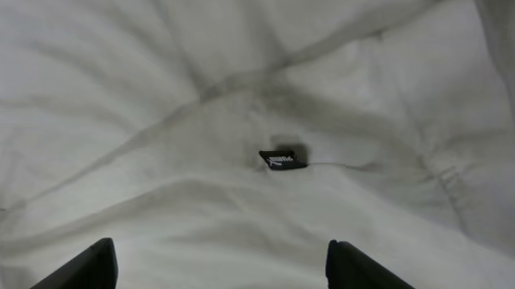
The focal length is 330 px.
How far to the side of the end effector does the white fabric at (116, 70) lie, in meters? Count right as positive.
-0.066
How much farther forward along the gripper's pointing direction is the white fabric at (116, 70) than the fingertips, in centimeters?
11.7
